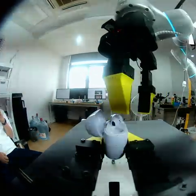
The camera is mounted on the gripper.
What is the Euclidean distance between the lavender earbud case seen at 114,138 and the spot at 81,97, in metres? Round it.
2.6
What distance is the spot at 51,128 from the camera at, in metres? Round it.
2.1
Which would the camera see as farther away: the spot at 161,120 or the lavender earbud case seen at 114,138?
spot at 161,120
